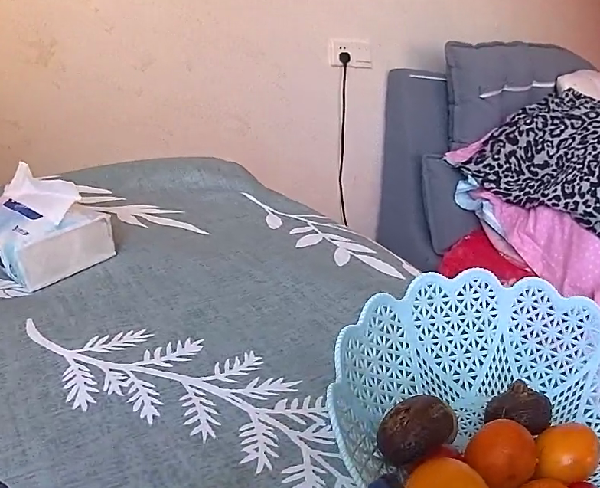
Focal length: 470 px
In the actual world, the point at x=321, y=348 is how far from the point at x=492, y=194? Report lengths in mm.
It comes to 1266 millimeters.

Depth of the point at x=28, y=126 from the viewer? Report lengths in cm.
Approximately 98.9 centimeters.

